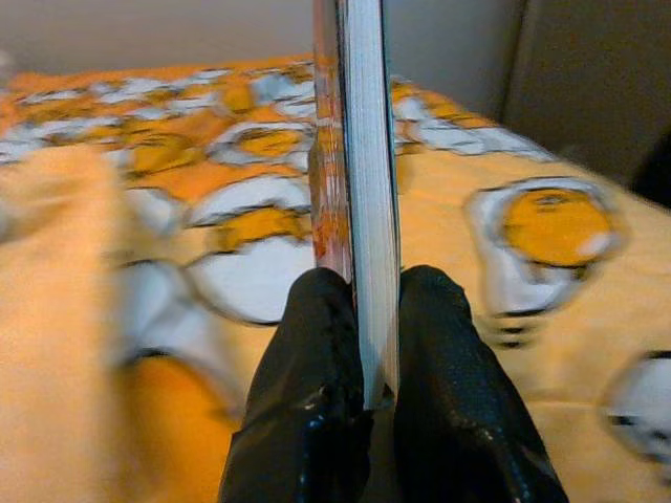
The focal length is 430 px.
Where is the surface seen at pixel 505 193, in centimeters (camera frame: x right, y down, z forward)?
(19.4, -6.4, 48.1)

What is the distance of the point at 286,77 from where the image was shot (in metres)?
0.974

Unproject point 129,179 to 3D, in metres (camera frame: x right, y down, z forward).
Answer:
(-0.267, -0.091, 0.551)

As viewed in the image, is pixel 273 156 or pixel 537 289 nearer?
pixel 537 289

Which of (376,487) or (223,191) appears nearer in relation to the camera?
(376,487)

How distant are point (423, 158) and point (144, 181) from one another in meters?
0.367

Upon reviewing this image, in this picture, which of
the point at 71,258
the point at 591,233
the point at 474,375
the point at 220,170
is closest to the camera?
the point at 474,375

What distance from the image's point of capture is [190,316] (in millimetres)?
295

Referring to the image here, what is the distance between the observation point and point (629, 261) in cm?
38.7

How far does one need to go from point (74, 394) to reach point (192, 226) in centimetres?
25.0

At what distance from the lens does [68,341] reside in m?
0.246

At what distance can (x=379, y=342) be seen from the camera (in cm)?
8.1

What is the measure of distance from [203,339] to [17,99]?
1009mm

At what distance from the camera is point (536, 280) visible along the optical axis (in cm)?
36.6

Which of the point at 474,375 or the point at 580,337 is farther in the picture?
the point at 580,337

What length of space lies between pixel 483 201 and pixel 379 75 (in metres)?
0.416

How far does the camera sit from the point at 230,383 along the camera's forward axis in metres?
0.264

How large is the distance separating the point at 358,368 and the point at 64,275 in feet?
0.933

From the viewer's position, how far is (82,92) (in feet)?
3.239

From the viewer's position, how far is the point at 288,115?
78.0 centimetres

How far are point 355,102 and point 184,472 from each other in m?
0.224

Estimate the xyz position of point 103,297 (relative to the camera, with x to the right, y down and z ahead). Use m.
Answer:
(-0.141, 0.029, 0.259)

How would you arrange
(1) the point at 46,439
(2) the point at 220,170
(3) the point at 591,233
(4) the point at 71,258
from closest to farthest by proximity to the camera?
(1) the point at 46,439
(4) the point at 71,258
(3) the point at 591,233
(2) the point at 220,170
